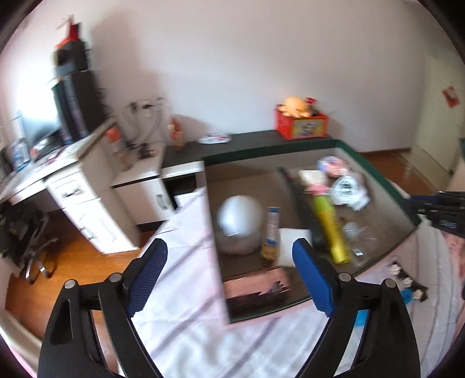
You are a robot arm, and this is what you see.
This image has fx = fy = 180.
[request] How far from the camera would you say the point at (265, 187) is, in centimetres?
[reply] approx. 29.1 cm
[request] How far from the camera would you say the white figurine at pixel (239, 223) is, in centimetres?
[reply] approx. 16.9 cm
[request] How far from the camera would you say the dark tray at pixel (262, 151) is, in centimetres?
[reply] approx. 29.1 cm
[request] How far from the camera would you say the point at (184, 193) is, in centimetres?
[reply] approx. 99.3 cm
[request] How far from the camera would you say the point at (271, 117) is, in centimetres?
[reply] approx. 119.8 cm
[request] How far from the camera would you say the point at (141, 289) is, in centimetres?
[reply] approx. 7.0 cm
